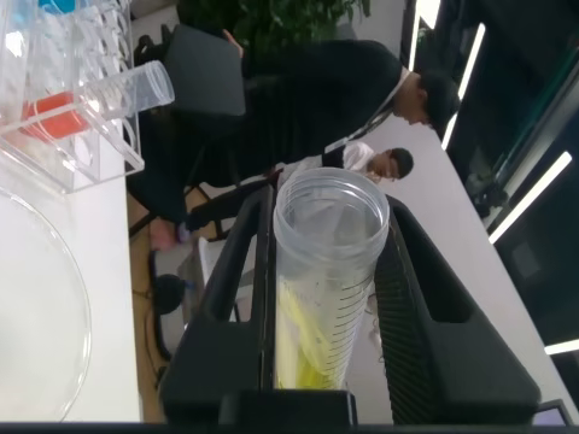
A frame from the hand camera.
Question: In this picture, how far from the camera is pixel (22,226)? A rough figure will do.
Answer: Looks like 11 inches.

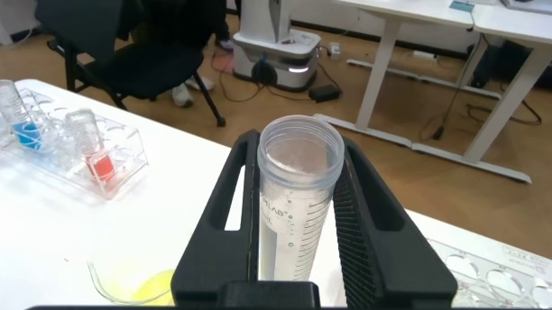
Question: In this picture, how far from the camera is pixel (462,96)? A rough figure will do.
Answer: Looks like 86 inches.

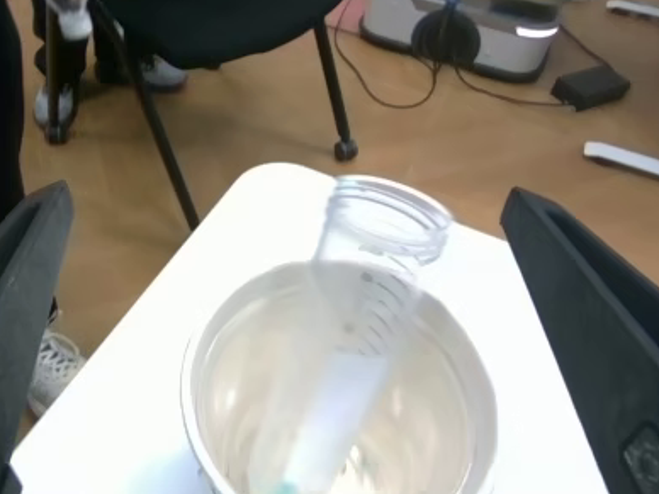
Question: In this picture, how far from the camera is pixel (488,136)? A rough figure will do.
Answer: Looks like 62 inches.

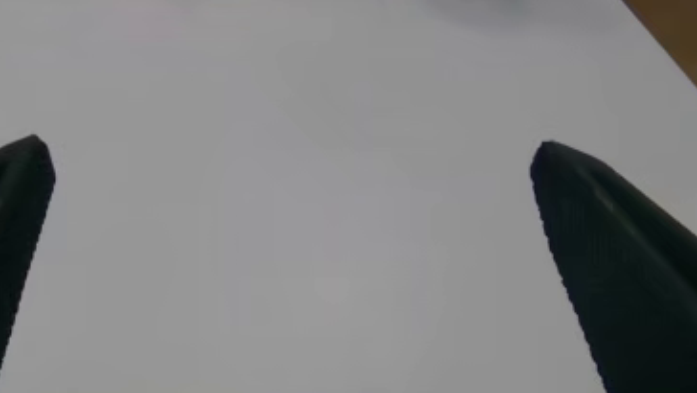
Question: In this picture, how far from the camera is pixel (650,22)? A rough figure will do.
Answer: Looks like 85 inches.

